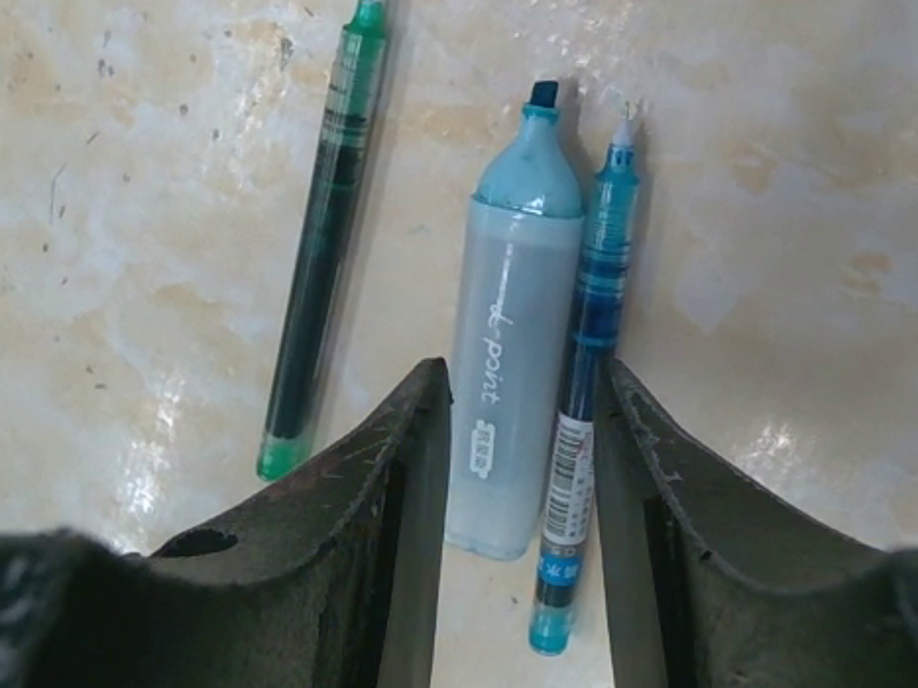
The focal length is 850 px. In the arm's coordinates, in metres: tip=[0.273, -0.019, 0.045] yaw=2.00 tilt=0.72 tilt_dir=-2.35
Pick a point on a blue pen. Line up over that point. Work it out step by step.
Blue pen: pixel (604, 254)
Where the gripper would land: (557, 343)
Gap right in the picture ≈ 0.008 m
Gap up in the picture ≈ 0.018 m
Picture right, in the arm's axes = (cos(yaw), sin(yaw)) = (cos(2.00), sin(2.00)) = (-0.416, 0.909)
Picture up, in the arm's axes = (-sin(yaw), cos(yaw)) = (-0.909, -0.416)
Move = gap right × picture right + gap up × picture up = 0.008 × (-0.416, 0.909) + 0.018 × (-0.909, -0.416) = (-0.020, 0.000) m
Target = tip + move = (0.273, -0.019) + (-0.020, 0.000) = (0.253, -0.019) m
Length of the move = √((-0.020)² + 0.000²) = 0.02000 m
Lined up before moving (within 0.02 m)? 0.02000 ≥ 0.02, so no
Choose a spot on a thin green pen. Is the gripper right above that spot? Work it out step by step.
Thin green pen: pixel (356, 77)
Where the gripper would land: (557, 343)
Gap right in the picture ≈ -0.046 m
Gap up in the picture ≈ 0.052 m
Picture right, in the arm's axes = (cos(yaw), sin(yaw)) = (cos(2.00), sin(2.00)) = (-0.416, 0.909)
Picture up, in the arm's axes = (-sin(yaw), cos(yaw)) = (-0.909, -0.416)
Move = gap right × picture right + gap up × picture up = -0.046 × (-0.416, 0.909) + 0.052 × (-0.909, -0.416) = (-0.028, -0.063) m
Target = tip + move = (0.273, -0.019) + (-0.028, -0.063) = (0.245, -0.082) m
Length of the move = √((-0.028)² + (-0.063)²) = 0.069 m
Lined up (within 0.02 m)? 0.069 ≥ 0.02, so no
